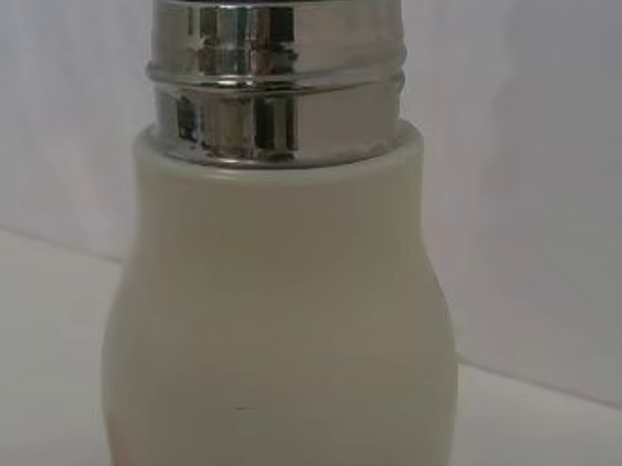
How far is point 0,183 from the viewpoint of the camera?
0.585 meters

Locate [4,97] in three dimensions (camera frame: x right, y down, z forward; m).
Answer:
(-0.228, -0.101, 0.545)

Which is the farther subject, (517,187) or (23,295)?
(23,295)

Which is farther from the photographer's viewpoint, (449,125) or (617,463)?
(449,125)

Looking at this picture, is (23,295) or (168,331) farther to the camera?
(23,295)

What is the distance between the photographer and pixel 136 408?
4.82 inches

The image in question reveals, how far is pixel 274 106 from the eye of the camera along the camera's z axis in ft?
0.339

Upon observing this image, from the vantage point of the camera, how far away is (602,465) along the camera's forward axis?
35.3cm

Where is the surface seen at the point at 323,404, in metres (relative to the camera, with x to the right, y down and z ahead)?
(0.002, 0.027, 0.115)

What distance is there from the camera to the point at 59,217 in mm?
566

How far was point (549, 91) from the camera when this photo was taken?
363 mm

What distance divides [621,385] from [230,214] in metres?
0.349

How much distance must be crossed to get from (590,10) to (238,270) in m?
0.287

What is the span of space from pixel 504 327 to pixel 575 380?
0.153 feet

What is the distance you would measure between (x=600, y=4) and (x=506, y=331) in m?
0.172

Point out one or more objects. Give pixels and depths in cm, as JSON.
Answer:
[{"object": "thermos", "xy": [281, 402], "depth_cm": 11.3}]

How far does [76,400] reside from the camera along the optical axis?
1.291 ft

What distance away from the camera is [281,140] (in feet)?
0.343
